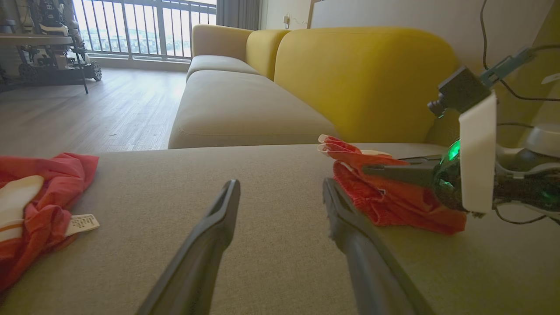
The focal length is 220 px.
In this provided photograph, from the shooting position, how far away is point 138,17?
3.031 m

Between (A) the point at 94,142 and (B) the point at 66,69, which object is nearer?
(A) the point at 94,142

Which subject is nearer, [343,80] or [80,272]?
[80,272]

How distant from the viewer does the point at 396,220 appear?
27.9 centimetres

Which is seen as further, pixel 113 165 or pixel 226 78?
pixel 226 78

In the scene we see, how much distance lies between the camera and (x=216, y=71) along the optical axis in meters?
1.411

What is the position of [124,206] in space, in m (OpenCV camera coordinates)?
(-0.193, 0.069, 0.266)

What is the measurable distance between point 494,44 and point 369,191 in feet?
2.273

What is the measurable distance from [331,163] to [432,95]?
1.771ft

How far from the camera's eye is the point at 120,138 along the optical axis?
4.013 feet

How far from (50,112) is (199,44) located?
1604 millimetres

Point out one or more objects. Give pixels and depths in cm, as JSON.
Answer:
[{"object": "garment", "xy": [385, 203], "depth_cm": 27.9}, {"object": "yellow sofa", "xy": [363, 74], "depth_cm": 70.8}]

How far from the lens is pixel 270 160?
40.1 centimetres

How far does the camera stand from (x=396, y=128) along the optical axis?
0.740m

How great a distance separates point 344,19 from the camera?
129.9cm

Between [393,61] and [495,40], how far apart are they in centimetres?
28.9

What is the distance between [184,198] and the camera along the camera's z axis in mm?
288

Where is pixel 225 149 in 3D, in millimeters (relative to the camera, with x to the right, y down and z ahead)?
(-107, -4, 436)
